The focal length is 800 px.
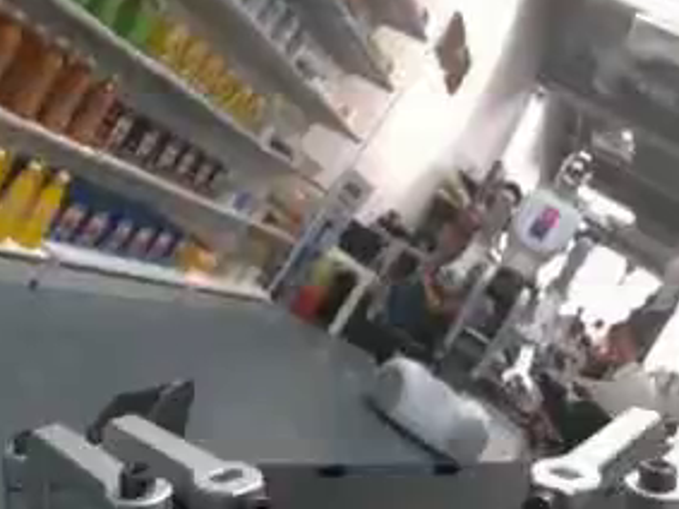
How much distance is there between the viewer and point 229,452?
214.5cm

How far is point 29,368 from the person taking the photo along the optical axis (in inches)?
72.28

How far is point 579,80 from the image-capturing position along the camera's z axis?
24.196 ft

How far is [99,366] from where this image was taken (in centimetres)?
215.7

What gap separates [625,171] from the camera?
7.272 m

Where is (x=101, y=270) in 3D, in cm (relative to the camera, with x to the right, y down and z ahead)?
(-83.4, 5.2, 279.4)

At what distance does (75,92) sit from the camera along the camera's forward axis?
2125 millimetres

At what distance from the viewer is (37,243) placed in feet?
7.697

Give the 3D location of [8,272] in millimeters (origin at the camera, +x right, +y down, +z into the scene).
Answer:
(-957, 50, 2297)

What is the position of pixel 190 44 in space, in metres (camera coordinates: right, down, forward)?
(-0.475, -0.670, 2.498)

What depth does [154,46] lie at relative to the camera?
230.7 centimetres

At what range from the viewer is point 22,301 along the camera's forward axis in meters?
2.272
